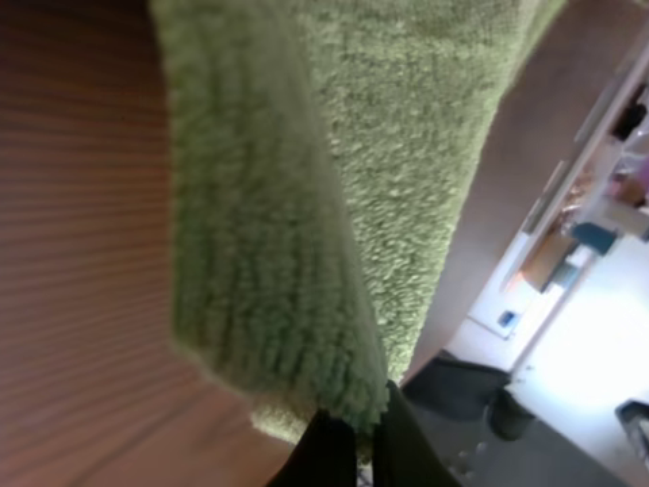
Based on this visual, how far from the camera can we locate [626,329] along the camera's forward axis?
10.450ft

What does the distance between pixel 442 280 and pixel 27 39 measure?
47.7 centimetres

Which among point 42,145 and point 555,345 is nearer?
point 42,145

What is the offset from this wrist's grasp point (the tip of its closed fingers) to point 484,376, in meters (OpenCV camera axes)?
(0.630, 0.494, 1.599)

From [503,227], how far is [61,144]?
0.64m

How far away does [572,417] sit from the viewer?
347.9 cm

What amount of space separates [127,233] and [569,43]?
40.0 cm

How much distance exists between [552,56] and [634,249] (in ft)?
11.22

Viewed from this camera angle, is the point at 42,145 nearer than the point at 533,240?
Yes

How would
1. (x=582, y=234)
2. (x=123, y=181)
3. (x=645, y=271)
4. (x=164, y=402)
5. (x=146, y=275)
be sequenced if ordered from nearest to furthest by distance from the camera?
(x=123, y=181), (x=146, y=275), (x=164, y=402), (x=582, y=234), (x=645, y=271)

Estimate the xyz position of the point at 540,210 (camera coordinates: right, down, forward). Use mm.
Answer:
(531, -82, 1042)

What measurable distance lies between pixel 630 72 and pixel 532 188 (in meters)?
0.52

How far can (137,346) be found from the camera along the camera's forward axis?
6.18 inches

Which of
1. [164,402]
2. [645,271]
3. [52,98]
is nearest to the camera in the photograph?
[52,98]

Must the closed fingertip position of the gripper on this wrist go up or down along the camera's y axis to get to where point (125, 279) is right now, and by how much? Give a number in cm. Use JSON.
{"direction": "up", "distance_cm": 2.3}

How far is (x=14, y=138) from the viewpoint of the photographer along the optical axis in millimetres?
92

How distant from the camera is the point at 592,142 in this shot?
0.96 metres

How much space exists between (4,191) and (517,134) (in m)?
0.40

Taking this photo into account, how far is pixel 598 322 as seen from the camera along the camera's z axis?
3283 mm

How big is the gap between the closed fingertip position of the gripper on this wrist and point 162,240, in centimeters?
7.8

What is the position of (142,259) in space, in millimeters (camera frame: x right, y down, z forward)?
(-54, 5, 136)

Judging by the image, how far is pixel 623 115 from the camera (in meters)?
1.03

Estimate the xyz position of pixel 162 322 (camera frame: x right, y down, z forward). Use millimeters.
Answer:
(-57, 28, 160)

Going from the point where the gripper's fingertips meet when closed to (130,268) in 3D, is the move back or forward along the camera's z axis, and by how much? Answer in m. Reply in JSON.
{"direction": "forward", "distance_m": 0.040}

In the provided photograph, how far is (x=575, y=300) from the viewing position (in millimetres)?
3348

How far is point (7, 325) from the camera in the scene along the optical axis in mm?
115

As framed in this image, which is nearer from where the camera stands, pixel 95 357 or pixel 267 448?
pixel 95 357
